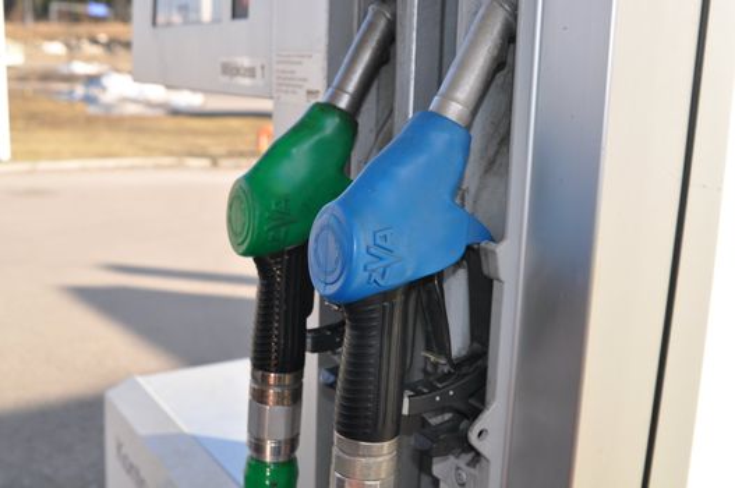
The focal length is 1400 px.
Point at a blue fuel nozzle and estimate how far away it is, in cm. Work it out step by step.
Position in the image: (396, 215)
Opposite edges: (325, 297), (469, 133)
Span in the image = √((469 − 325)² + (297 − 133)²) = 218 px
Actual span ≈ 16.7 cm
Depth = focal length × actual span / span in the image = 1400 × 16.7 / 218 = 107.2 cm
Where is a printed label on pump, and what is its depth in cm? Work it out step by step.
Position in the image: (299, 77)
Opposite edges: (274, 88), (325, 66)
Span in the image = √((325 − 274)² + (88 − 66)²) = 56 px
Actual span ≈ 5.6 cm
Depth = focal length × actual span / span in the image = 1400 × 5.6 / 56 = 140.0 cm
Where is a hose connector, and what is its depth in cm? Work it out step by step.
Position in the image: (274, 416)
Opposite edges: (272, 462), (276, 374)
Span in the image = √((276 − 272)² + (462 − 374)²) = 88 px
Actual span ≈ 7.9 cm
Depth = focal length × actual span / span in the image = 1400 × 7.9 / 88 = 125.7 cm
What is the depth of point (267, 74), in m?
1.482
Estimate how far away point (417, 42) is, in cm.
119.4
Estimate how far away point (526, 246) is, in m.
1.090
